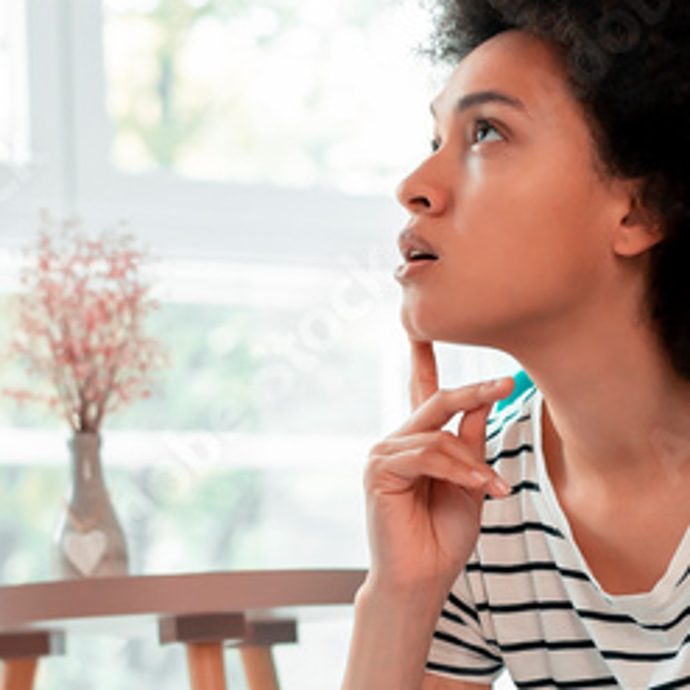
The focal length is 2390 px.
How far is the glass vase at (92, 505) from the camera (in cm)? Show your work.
Edges: (83, 429), (94, 577)
Actual size ≈ 17.0 cm
Apparent size = √((94 - 83)² + (577 - 429)²) = 148 px
Distance from the camera = focal length × actual size / apparent size = 2390 × 17.0 / 148 = 274.5 cm
